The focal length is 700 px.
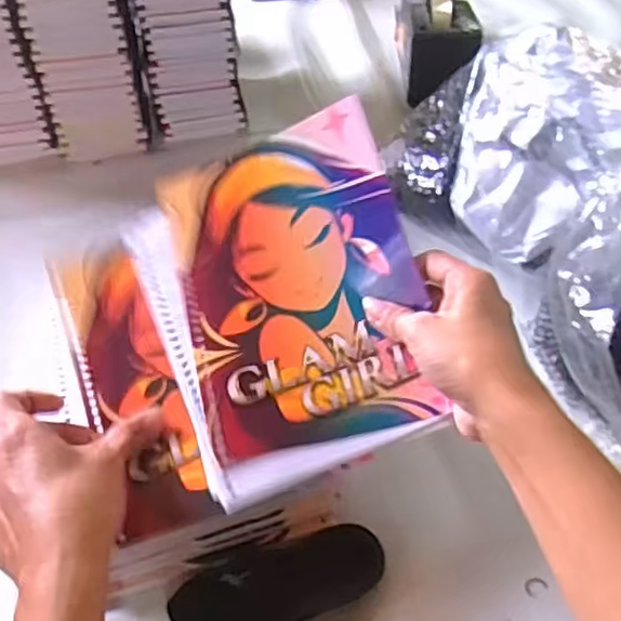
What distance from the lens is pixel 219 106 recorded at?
748 millimetres

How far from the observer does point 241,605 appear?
39.3 centimetres

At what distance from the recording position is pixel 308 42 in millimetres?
916

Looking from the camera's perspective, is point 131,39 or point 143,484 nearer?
point 143,484

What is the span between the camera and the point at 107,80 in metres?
0.691

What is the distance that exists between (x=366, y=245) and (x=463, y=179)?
131 mm

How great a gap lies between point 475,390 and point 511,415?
21 millimetres

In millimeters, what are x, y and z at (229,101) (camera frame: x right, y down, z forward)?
(-86, -225, 747)

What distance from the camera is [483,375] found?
0.337 meters

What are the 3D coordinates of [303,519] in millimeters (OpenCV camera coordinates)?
(-4, 128, 430)

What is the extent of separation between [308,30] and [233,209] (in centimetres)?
57.7

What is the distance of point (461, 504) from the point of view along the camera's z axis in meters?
0.431

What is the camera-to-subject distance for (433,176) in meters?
0.606

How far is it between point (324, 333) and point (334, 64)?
1.812ft

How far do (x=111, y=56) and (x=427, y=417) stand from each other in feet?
1.598

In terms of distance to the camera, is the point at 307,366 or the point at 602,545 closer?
the point at 602,545

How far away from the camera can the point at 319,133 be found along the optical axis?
0.432m

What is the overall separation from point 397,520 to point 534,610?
0.089 m

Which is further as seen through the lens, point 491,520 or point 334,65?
point 334,65

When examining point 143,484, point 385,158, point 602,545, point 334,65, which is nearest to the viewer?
point 602,545

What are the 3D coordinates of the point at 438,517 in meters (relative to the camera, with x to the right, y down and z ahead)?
(0.078, 0.126, 0.426)

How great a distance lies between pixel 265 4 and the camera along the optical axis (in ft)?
3.284

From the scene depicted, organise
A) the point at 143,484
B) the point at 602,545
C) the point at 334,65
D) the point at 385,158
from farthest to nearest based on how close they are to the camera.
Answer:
the point at 334,65
the point at 385,158
the point at 143,484
the point at 602,545
